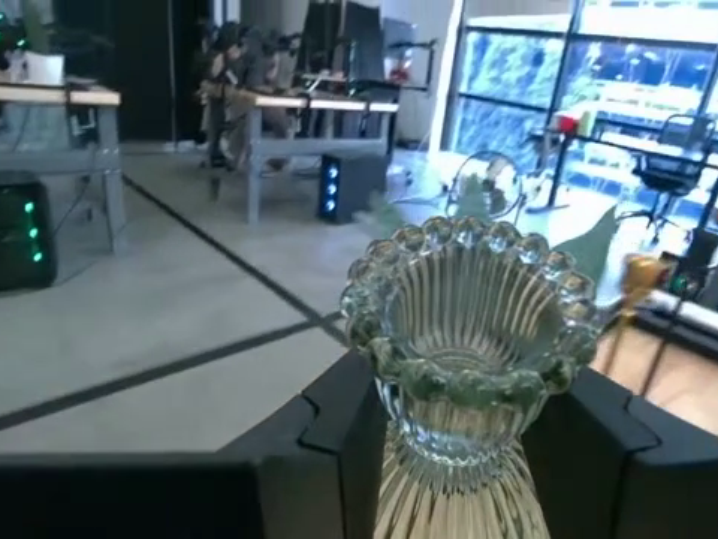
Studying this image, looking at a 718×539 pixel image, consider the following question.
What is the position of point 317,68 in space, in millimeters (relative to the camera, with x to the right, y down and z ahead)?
(-315, -1588, 3875)

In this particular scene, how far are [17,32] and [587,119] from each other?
14.336 feet

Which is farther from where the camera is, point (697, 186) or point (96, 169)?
point (697, 186)

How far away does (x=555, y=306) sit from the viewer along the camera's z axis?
0.084 metres

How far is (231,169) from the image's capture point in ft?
13.131

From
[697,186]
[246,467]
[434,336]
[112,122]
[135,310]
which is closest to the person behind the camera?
[246,467]

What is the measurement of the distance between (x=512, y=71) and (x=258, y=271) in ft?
13.381

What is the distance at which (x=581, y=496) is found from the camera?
6.8 centimetres

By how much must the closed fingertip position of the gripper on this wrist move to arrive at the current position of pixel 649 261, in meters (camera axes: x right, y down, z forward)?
(0.203, -0.027, 0.244)

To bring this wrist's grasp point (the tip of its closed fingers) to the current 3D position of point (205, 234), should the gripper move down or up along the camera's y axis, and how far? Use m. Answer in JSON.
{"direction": "up", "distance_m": 0.258}

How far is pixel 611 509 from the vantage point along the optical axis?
0.198ft

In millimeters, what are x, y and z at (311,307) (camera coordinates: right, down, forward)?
(-236, 197, 2544)

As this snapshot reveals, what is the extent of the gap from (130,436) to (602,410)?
1841 mm

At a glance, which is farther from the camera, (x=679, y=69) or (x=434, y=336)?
(x=679, y=69)

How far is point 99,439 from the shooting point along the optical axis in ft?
5.345

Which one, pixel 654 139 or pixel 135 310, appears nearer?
pixel 135 310

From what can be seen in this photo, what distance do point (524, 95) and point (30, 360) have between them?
5.121 meters

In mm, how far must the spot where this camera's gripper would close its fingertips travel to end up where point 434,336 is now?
13

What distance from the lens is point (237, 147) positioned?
3.815 meters

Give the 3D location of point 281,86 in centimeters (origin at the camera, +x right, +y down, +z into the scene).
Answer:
(-56.8, -137.7, 371.8)

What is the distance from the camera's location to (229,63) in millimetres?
3684

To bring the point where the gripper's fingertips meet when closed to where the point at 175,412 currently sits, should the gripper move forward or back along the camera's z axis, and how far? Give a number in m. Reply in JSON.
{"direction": "forward", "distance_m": 1.658}

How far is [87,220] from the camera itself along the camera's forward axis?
10.472 ft

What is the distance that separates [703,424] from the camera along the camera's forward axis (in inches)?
18.74

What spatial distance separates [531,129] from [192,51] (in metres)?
3.742

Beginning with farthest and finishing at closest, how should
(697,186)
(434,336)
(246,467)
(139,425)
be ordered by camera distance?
(697,186) → (139,425) → (434,336) → (246,467)
